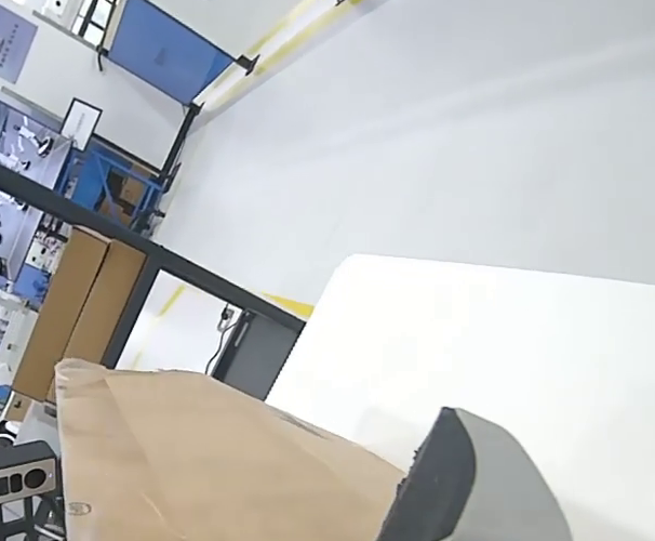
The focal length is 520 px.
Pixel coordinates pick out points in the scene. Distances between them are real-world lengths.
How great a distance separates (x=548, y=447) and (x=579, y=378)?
0.046 meters

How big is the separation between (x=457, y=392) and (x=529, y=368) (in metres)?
0.057

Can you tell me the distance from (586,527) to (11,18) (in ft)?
14.978

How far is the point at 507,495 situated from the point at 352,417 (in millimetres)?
428

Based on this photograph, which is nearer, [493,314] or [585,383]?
[585,383]

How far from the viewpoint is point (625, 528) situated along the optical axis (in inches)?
11.26

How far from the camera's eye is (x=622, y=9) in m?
1.437

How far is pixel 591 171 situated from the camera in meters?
1.262

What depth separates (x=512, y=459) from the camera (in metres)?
0.089

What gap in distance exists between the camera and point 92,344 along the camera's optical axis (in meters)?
0.798

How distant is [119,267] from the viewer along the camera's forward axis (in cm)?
82.1

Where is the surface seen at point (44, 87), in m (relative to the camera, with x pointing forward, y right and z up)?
(3.816, -2.083, 1.404)

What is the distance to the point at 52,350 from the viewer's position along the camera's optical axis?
0.776 meters

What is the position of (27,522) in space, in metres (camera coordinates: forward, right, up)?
(0.327, -0.221, -0.188)

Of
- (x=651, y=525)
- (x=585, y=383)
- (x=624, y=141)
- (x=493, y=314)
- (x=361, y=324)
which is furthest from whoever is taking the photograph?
(x=624, y=141)

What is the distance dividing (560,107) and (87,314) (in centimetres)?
117.9

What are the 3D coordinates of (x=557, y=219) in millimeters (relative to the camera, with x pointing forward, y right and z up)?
(1272, 466, 93)

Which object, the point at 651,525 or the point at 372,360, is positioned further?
the point at 372,360

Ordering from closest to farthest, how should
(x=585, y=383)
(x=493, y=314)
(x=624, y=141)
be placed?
(x=585, y=383) < (x=493, y=314) < (x=624, y=141)

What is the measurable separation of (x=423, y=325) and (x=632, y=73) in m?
1.080

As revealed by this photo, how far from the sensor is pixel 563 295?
1.289 ft

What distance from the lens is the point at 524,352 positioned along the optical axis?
0.392 meters

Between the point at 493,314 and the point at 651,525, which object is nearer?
the point at 651,525
